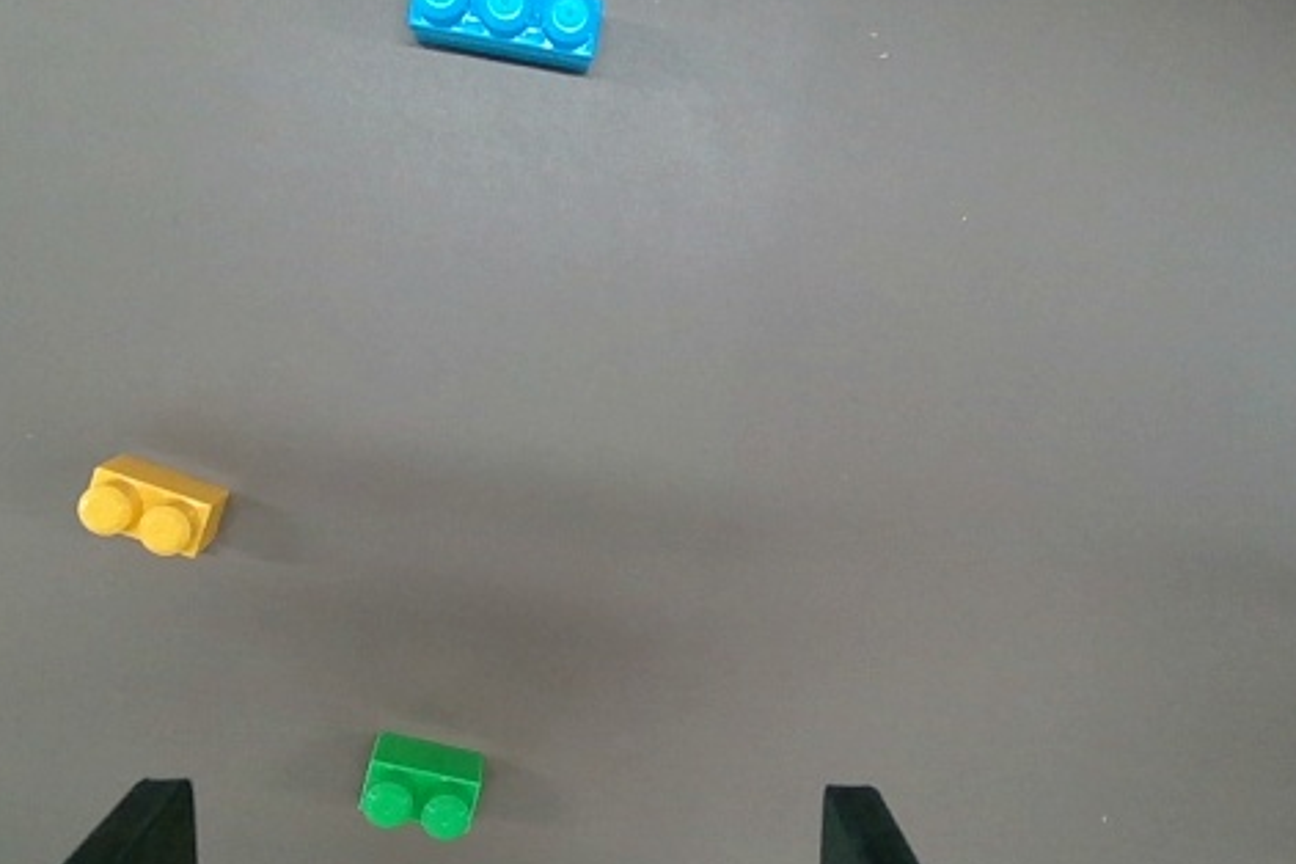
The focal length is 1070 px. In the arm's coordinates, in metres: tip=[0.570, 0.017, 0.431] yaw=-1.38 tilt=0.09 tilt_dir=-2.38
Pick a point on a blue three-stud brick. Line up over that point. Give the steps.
Blue three-stud brick: at (507, 17)
Going straight down, the gripper lands at: (522, 388)
Offset right in the image ≈ -0.002 m
Offset up in the image ≈ 0.191 m
Image right, in the arm's axes = (cos(yaw), sin(yaw)) = (cos(-1.38), sin(-1.38)) = (0.190, -0.982)
Image up, in the arm's axes = (-sin(yaw), cos(yaw)) = (0.982, 0.190)
Move = offset right × image right + offset up × image up = -0.002 × (0.190, -0.982) + 0.191 × (0.982, 0.190) = (0.187, 0.038) m
New position = tip + move = (0.570, 0.017) + (0.187, 0.038) = (0.757, 0.055) m
Distance to move = √(0.187² + 0.038²) = 0.191 m
Lined up to begin with (within 0.02 m)? 0.191 ≥ 0.02, so no
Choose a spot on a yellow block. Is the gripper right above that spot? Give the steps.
Yellow block: at (141, 499)
Going straight down, the gripper lands at: (522, 388)
Offset right in the image ≈ -0.198 m
Offset up in the image ≈ -0.046 m
Image right, in the arm's axes = (cos(yaw), sin(yaw)) = (cos(-1.38), sin(-1.38)) = (0.190, -0.982)
Image up, in the arm's axes = (-sin(yaw), cos(yaw)) = (0.982, 0.190)
Move = offset right × image right + offset up × image up = -0.198 × (0.190, -0.982) + (-0.046) × (0.982, 0.190) = (-0.083, 0.186) m
New position = tip + move = (0.570, 0.017) + (-0.083, 0.186) = (0.487, 0.203) m
Distance to move = √((-0.083)² + 0.186²) = 0.204 m
Lined up (within 0.02 m)? 0.204 ≥ 0.02, so no
